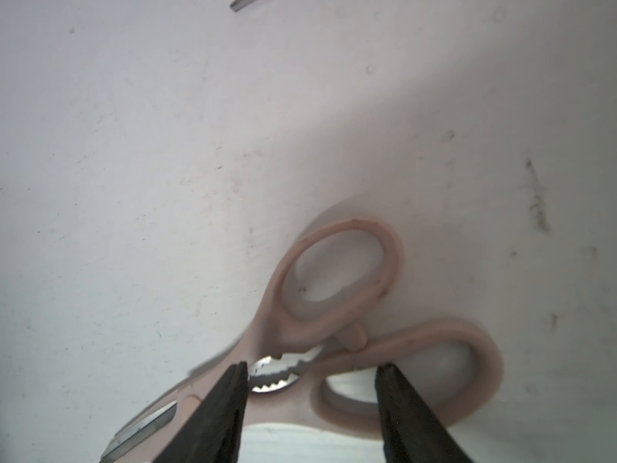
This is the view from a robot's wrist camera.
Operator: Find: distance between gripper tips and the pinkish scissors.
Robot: 1.7 cm.
